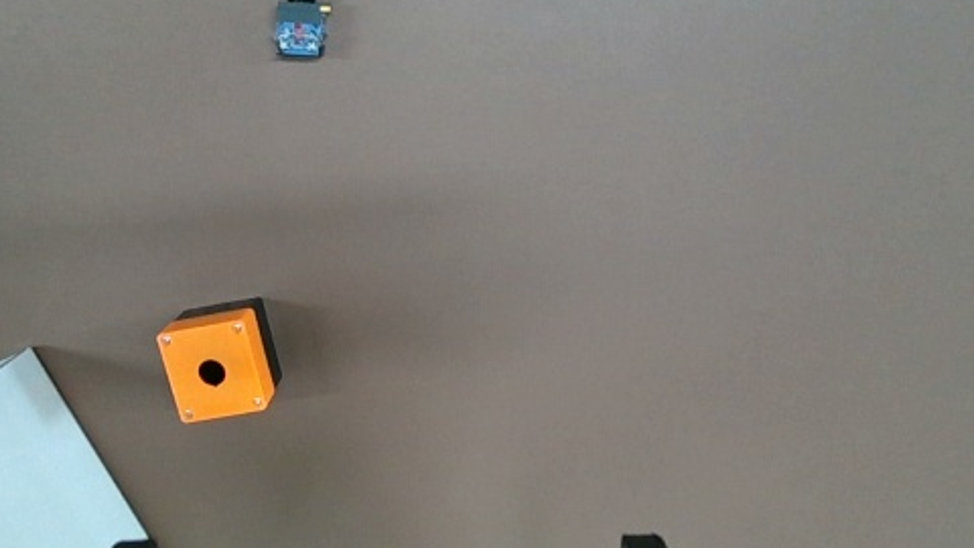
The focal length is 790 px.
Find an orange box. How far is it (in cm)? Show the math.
Location: (220, 352)
Endpoints: (168, 375), (272, 348)
Apparent span = sqrt((272 - 168)^2 + (375 - 348)^2) = 107 px
True span: about 8.4 cm
Distance = focal length * true span / apparent span = 790 * 8.4 / 107 = 62.0 cm
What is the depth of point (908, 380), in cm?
68.3
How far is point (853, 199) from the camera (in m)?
0.642
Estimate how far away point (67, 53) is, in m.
0.620
